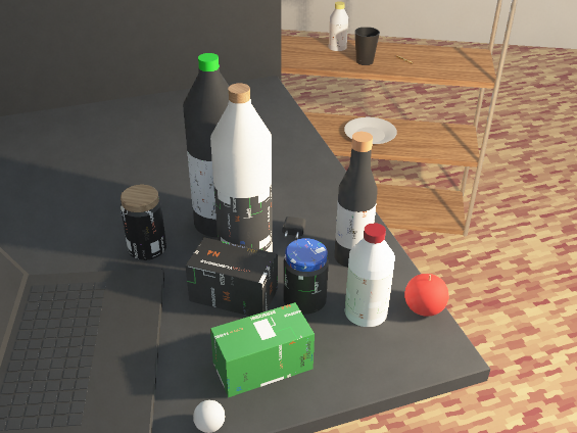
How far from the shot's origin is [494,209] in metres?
2.465

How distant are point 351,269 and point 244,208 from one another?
18.4cm

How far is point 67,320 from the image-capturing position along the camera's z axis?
1.025 metres

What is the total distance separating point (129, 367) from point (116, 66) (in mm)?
802

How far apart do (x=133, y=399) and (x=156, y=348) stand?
90 mm

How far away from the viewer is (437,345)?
39.71 inches

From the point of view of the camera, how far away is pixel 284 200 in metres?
1.283

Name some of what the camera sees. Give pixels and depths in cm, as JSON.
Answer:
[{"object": "plug", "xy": [293, 227], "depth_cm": 119.4}, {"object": "bottle", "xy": [370, 278], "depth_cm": 97.6}, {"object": "box", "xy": [232, 277], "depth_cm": 101.3}]

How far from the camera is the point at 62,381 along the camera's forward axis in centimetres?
93.7

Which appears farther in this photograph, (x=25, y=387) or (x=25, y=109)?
(x=25, y=109)

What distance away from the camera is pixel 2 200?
50.22 inches

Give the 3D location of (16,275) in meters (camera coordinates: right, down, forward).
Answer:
(-0.416, 0.090, 1.074)

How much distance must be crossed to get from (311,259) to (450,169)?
70.21 inches

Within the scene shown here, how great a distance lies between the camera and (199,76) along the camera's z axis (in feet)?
3.448

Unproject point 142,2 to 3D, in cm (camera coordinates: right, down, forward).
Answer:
(-30.7, -44.9, 147.1)

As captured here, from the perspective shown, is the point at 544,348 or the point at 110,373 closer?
the point at 110,373

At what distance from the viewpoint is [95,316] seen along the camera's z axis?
1.033m
